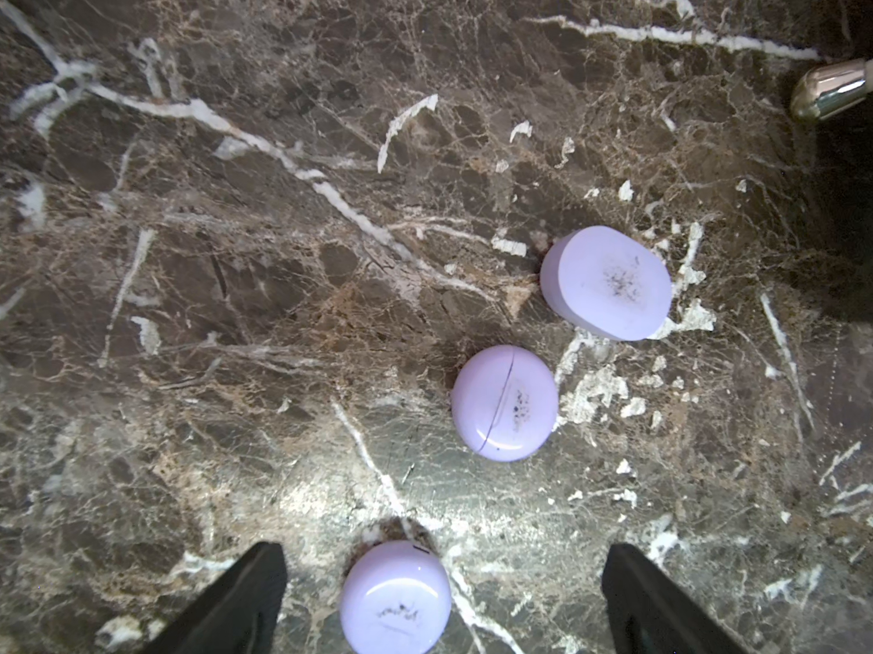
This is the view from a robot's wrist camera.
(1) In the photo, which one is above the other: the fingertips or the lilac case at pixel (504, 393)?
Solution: The lilac case at pixel (504, 393)
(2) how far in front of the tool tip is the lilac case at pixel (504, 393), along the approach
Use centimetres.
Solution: 8.0 centimetres
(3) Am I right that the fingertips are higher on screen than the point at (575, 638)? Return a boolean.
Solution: True
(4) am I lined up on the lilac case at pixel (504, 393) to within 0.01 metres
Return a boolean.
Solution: False
